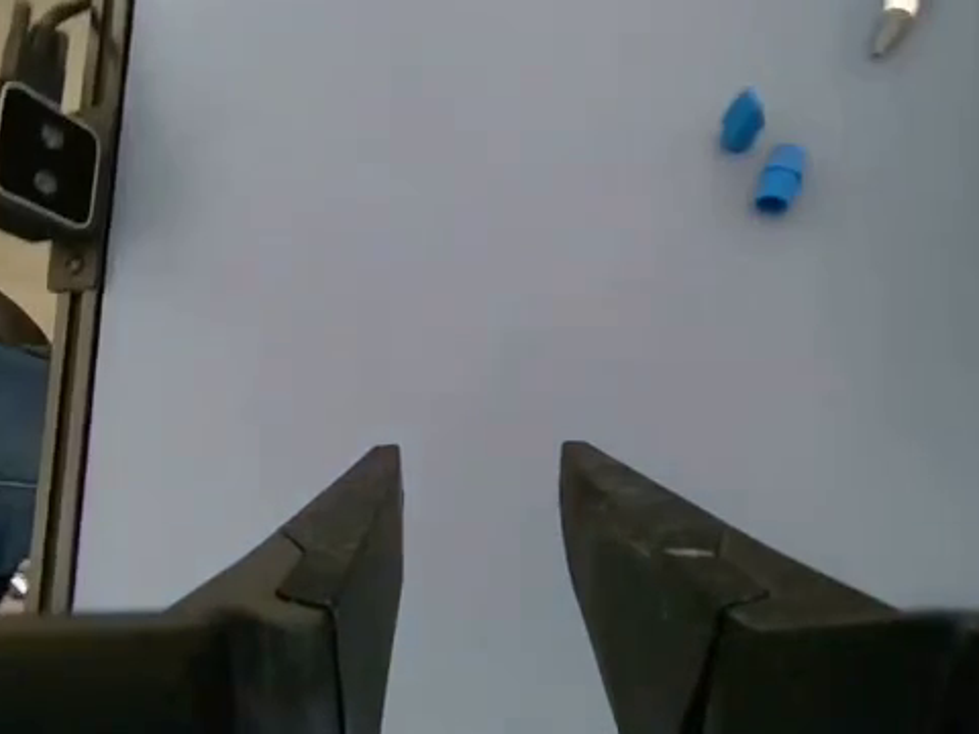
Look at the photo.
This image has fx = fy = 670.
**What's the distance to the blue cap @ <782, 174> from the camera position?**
About 195 millimeters

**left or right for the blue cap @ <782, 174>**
Right

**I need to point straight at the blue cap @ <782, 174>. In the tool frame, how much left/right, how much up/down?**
96 millimeters to the right, then 39 millimeters up

